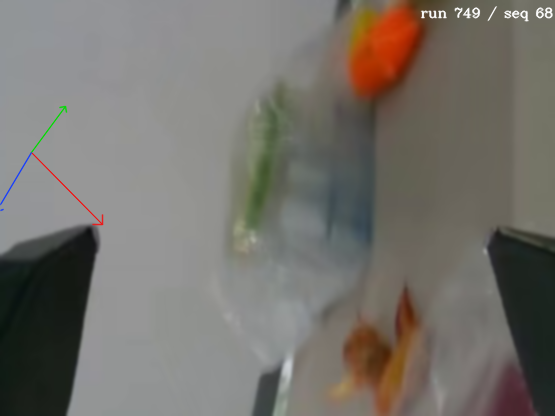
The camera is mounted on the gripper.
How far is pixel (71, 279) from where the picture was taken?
88 mm
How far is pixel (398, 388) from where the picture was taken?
354 mm
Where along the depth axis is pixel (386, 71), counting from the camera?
525 mm
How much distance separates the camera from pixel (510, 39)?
390 mm
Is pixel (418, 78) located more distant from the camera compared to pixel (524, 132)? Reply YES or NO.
YES
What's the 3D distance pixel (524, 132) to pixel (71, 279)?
307 mm
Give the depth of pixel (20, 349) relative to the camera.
68 mm
